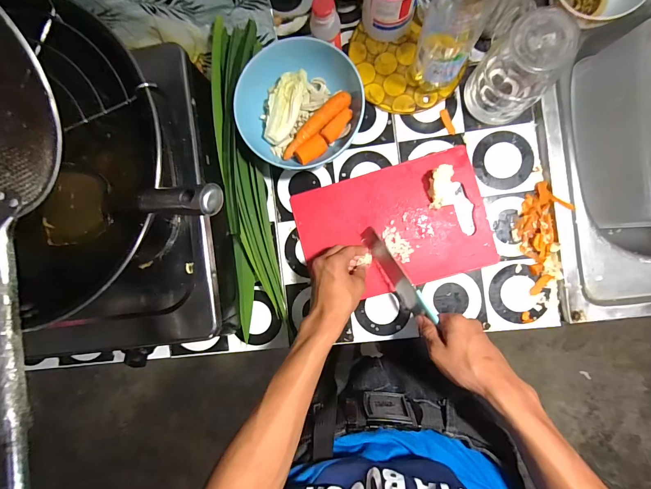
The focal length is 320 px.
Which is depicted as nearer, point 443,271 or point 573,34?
point 573,34

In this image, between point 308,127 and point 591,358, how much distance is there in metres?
1.356

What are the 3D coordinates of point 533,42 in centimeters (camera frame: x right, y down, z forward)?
(22.6, -21.9, 34.9)

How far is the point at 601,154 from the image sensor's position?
0.482 metres

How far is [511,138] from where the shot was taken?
1.530 ft

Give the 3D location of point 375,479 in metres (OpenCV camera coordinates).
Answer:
(0.045, 0.213, 0.291)

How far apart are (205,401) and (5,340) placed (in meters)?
1.272

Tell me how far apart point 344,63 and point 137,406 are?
59.39 inches

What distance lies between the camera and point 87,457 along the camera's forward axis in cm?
133.0

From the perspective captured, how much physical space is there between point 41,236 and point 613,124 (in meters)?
0.760

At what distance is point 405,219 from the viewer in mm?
474

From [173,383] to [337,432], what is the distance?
48.92 inches

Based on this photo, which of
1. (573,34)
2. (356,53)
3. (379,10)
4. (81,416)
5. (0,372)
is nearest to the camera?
(0,372)

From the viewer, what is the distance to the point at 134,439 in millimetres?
1315

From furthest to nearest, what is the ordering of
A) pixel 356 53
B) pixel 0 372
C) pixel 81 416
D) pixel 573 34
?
pixel 81 416 → pixel 356 53 → pixel 573 34 → pixel 0 372

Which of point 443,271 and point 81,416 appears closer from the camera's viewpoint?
point 443,271

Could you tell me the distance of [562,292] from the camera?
45.5cm

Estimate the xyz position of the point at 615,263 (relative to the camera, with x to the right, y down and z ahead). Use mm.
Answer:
(404, 27, 447)

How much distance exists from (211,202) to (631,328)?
1541 mm

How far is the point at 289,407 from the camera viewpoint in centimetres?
33.4

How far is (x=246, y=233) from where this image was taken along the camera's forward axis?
0.478 meters

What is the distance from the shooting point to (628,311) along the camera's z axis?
1.440 feet
